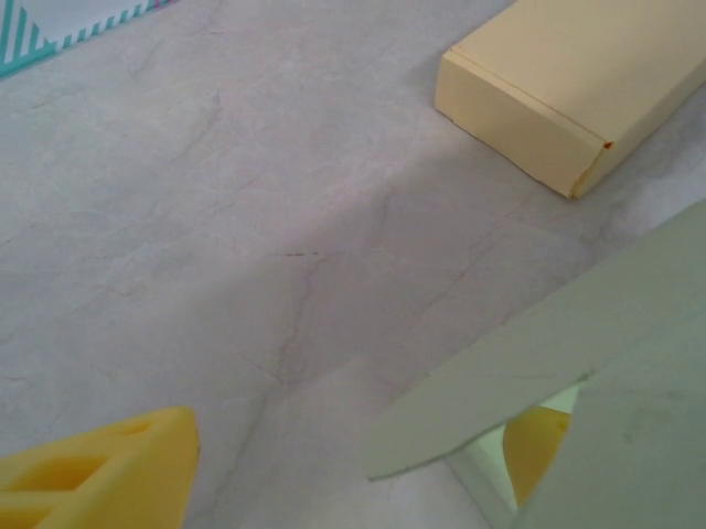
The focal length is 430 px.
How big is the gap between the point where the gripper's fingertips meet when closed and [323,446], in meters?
0.11

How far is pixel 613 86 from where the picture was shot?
219 mm

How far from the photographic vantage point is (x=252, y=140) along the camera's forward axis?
0.900 ft

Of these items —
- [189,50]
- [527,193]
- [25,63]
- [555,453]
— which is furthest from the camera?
[25,63]

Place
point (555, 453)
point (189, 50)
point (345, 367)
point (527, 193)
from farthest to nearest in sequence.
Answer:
point (189, 50) → point (527, 193) → point (345, 367) → point (555, 453)

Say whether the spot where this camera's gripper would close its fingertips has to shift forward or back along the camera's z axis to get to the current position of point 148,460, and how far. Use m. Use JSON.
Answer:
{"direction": "back", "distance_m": 0.020}

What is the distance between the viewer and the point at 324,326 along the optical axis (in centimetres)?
21.6

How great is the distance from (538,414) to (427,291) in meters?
0.14

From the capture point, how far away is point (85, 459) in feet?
0.23

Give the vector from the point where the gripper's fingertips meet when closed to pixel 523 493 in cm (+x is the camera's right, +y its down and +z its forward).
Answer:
(3.4, 1.0, -0.7)

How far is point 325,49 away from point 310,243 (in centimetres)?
16.0

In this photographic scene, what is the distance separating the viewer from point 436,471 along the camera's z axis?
18.3 centimetres

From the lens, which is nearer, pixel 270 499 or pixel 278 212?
pixel 270 499

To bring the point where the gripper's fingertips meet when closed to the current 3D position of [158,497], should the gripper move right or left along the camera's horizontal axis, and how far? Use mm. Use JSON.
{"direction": "left", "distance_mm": 34}

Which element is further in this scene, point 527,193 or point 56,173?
point 56,173

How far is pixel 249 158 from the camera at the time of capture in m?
0.27

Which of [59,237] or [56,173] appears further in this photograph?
[56,173]

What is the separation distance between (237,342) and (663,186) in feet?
0.81

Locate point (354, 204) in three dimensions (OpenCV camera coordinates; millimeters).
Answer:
(4, -35, 247)

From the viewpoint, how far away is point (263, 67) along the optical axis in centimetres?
30.4

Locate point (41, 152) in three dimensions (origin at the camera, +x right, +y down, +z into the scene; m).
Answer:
(-0.200, -0.074, 0.281)

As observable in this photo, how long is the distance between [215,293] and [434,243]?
0.12 meters

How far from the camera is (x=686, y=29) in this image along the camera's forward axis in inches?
9.22

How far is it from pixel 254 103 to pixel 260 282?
0.13 metres

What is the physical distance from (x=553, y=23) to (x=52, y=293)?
1.039 ft

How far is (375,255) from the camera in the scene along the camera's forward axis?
0.23 m

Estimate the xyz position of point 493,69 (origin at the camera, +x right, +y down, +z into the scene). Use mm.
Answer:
(79, -105, 230)
